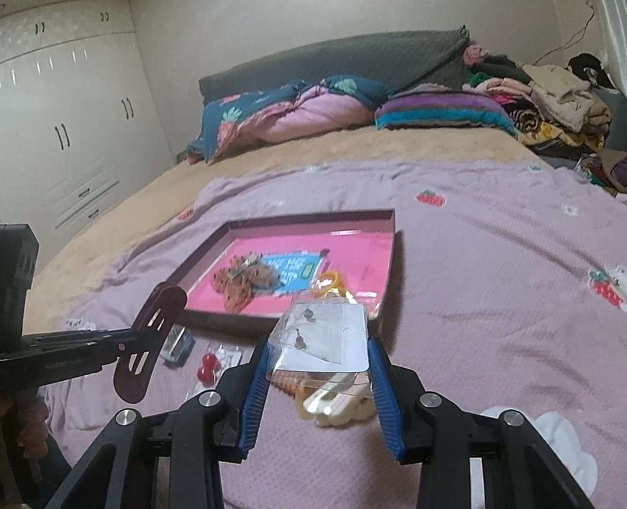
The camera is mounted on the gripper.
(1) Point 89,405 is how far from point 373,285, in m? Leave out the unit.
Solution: 0.41
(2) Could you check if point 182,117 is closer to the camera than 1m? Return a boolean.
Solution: false
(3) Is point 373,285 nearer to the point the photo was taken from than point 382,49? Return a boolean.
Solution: true
